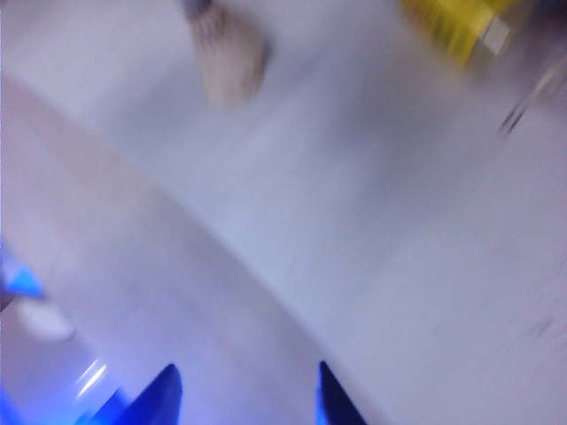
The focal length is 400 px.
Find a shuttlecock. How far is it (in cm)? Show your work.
Location: (229, 44)
Endpoints: (197, 56), (262, 39)
Span in pixels = √((262 − 197)² + (56 − 39)²) = 67 px
Real span ≈ 5.7 cm
Distance from the camera = focal length × real span ÷ span in pixels = 400 × 5.7 ÷ 67 = 34.0 cm
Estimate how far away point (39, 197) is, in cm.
44.3
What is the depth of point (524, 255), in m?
0.28
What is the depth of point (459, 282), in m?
0.29
